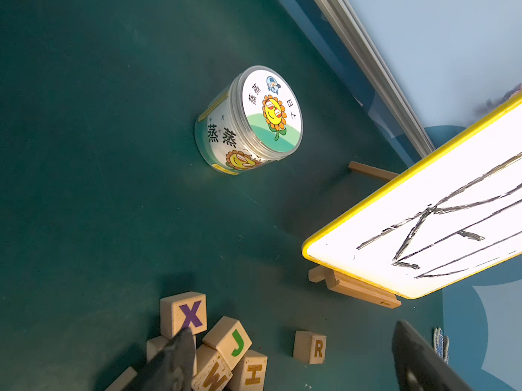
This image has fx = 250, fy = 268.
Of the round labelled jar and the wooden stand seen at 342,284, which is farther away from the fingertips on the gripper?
wooden stand

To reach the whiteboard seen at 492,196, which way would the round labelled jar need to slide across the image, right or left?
right

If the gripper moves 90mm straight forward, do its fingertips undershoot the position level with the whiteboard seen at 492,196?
Yes

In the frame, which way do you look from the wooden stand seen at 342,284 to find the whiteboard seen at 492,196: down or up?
up

